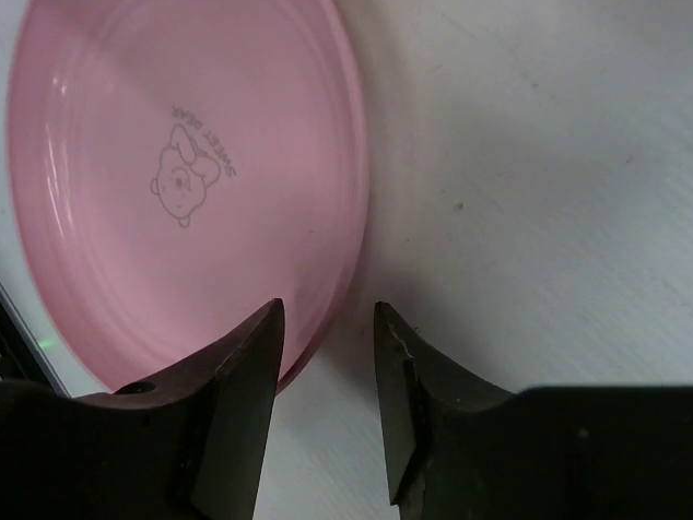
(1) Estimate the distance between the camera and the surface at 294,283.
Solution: 6.3 inches
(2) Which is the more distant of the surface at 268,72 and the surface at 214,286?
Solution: The surface at 214,286
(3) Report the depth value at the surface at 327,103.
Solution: 5.9 inches
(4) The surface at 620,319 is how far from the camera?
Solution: 4.4 inches
